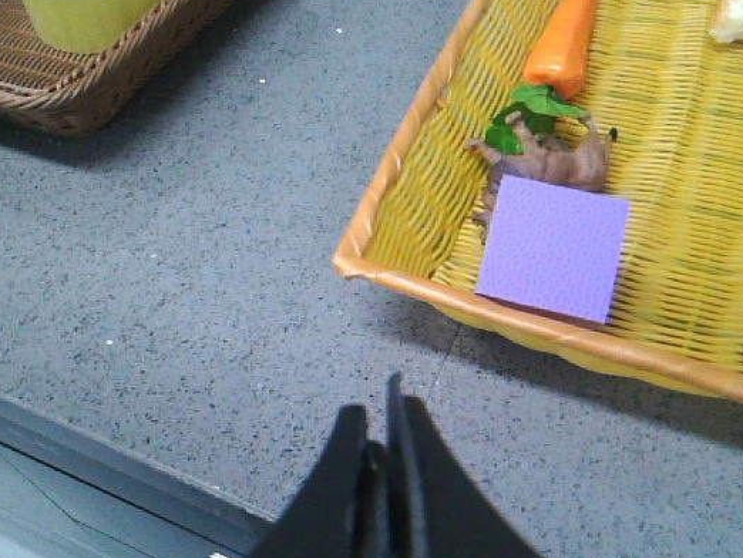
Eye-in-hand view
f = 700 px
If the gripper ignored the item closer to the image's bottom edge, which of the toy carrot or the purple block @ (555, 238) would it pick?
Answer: the toy carrot
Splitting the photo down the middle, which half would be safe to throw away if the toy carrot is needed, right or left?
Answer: left
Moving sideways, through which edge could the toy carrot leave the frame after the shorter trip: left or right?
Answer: right
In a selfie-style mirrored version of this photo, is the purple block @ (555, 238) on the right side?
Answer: no
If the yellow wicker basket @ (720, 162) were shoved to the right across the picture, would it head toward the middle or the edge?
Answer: the edge
